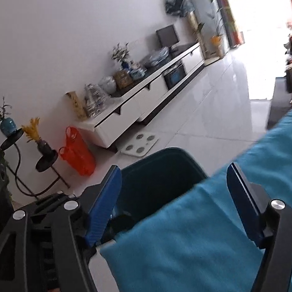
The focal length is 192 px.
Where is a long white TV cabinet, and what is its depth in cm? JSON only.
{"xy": [146, 97], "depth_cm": 180.0}
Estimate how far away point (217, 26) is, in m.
2.737
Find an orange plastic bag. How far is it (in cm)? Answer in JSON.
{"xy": [77, 153], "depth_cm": 133.7}
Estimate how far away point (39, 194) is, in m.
1.195
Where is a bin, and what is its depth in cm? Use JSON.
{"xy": [154, 178], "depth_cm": 39.4}
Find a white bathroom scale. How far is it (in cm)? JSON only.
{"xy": [140, 144], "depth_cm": 158.6}
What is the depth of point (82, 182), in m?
1.352
